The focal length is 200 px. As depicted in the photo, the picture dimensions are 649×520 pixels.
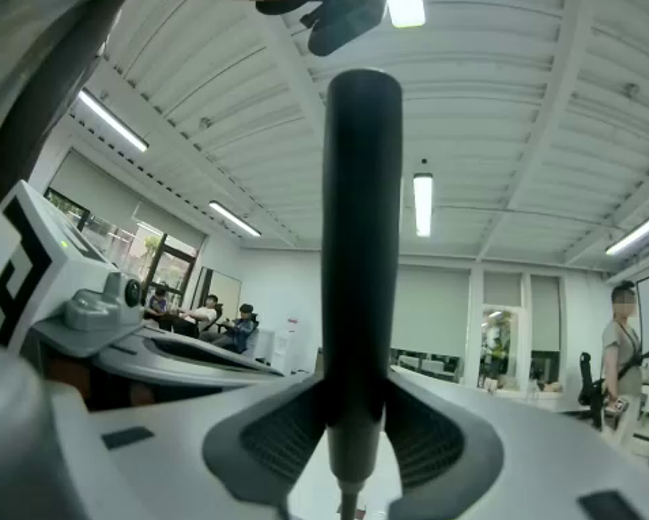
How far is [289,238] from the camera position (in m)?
4.305

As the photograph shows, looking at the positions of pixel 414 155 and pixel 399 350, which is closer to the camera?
pixel 414 155

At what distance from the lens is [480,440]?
5.1 cm

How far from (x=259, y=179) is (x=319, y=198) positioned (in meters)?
0.885

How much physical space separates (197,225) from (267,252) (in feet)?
5.492

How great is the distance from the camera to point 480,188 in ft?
6.129

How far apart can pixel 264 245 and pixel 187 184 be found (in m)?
2.151

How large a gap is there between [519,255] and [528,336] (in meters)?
1.437

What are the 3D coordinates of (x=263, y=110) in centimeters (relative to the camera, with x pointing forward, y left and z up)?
(172.7, 61.8, 140.2)

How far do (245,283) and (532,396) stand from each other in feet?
20.308

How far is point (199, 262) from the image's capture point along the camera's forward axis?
440.8 cm

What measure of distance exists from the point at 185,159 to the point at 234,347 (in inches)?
111.21

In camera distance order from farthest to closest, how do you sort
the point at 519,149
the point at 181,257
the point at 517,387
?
the point at 181,257
the point at 517,387
the point at 519,149

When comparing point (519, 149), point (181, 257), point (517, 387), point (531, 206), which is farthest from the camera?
point (181, 257)

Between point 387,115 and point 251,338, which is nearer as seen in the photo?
point 387,115

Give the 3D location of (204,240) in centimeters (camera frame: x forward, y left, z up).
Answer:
(461.2, 281.2, 47.3)

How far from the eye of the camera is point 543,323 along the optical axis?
224.4cm

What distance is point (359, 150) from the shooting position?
75mm

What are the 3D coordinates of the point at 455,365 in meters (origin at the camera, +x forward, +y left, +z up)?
(2.755, -2.144, -1.784)

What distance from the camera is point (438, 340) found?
3.003 metres

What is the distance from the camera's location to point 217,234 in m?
4.699

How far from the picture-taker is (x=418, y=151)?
1758 millimetres
